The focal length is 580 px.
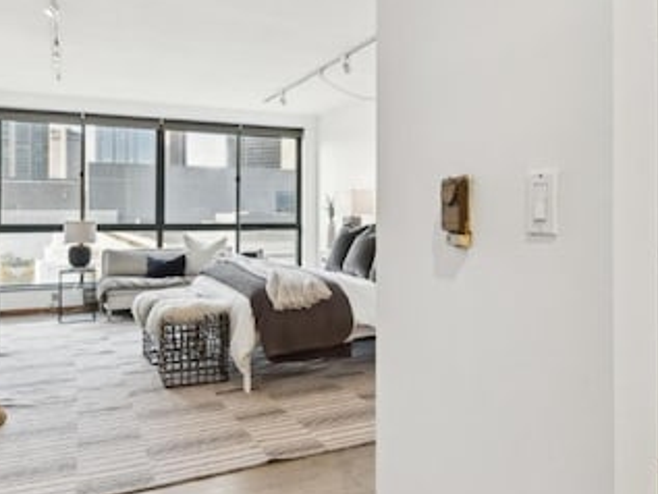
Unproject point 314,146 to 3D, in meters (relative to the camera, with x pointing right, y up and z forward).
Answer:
(-0.19, 1.50, 8.54)

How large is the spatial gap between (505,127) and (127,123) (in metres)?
7.22

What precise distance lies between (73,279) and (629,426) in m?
7.28

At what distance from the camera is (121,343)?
5.47m

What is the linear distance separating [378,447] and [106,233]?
6.63 meters

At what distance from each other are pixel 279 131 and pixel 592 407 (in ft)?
25.7

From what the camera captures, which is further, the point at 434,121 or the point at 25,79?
the point at 25,79

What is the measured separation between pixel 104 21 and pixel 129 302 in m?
3.09

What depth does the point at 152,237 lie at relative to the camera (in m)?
7.79

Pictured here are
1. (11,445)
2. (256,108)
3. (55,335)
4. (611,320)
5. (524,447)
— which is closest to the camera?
(611,320)

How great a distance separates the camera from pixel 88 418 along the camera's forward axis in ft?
11.7

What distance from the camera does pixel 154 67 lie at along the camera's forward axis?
588 cm

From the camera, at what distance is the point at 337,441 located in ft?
10.4

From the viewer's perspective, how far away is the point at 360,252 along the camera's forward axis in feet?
17.5

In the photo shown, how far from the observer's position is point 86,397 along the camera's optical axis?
156 inches

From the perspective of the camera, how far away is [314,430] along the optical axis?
10.8ft

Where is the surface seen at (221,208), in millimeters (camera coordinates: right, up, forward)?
(-1472, 554, 8196)

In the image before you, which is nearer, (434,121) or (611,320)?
(611,320)

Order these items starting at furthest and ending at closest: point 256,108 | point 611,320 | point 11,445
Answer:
point 256,108
point 11,445
point 611,320

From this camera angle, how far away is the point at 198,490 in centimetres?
266

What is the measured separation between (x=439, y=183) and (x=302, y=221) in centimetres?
729

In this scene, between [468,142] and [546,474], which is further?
[468,142]

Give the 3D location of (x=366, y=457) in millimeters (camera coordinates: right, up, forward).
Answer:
(196, -1044, 2970)
